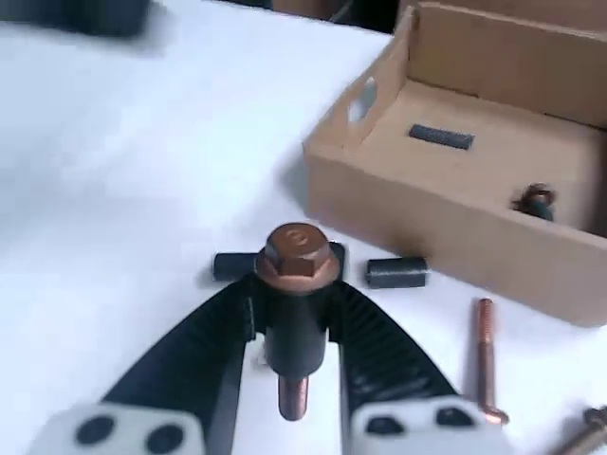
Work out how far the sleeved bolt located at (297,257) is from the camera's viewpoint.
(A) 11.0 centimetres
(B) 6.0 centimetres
A
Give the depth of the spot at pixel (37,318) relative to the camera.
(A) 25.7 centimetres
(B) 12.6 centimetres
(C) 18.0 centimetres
A
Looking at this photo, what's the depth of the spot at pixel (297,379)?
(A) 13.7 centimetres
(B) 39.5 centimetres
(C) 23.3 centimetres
A
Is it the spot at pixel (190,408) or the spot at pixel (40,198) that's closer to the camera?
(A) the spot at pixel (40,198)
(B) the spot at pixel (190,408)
B
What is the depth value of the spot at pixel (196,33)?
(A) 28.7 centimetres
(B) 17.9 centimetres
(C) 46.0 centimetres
C
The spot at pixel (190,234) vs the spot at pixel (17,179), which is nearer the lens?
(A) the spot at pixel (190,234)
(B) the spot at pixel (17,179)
A
